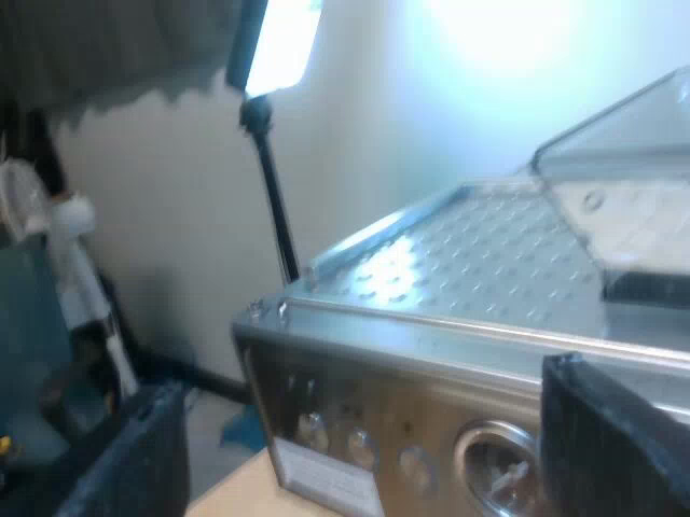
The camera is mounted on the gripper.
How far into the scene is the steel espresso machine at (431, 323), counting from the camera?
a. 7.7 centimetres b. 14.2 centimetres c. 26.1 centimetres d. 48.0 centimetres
c.
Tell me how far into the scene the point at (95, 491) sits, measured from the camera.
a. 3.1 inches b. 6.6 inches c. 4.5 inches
a.
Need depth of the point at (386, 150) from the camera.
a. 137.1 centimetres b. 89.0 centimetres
a.
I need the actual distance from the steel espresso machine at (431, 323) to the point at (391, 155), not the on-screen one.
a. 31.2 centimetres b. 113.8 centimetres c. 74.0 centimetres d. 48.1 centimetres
b.
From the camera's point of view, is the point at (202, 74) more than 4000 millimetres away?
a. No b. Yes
a.
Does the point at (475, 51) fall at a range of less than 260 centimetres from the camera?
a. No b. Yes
b.
